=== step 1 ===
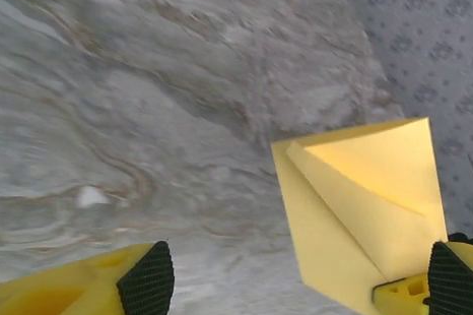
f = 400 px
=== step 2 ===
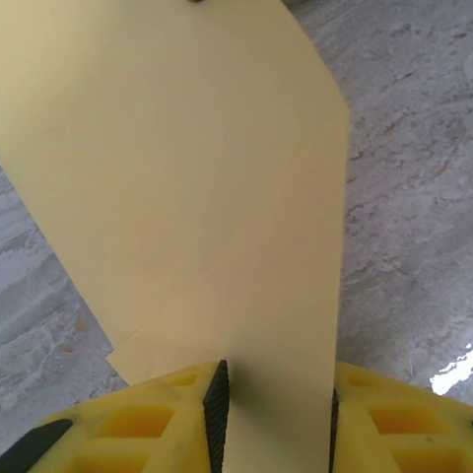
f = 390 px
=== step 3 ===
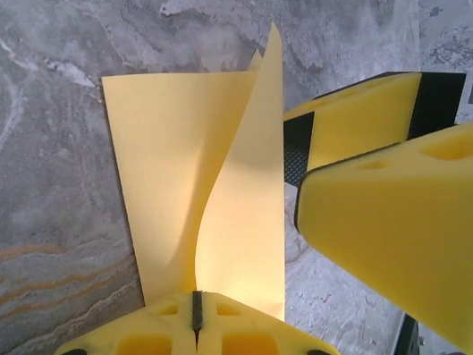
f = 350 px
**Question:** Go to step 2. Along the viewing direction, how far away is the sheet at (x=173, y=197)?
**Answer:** Roughly 108 mm.

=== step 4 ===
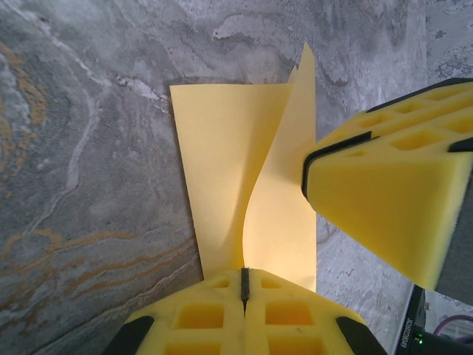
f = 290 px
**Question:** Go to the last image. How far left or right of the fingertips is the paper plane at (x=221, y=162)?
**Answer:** Left 7 mm.

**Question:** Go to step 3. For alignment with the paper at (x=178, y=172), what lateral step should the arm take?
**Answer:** Left 5 mm.

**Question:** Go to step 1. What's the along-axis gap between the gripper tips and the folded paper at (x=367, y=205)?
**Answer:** Roughly 116 mm.

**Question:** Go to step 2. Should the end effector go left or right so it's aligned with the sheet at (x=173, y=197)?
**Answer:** Left.

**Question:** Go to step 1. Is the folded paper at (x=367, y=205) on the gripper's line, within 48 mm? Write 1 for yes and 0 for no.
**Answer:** 0

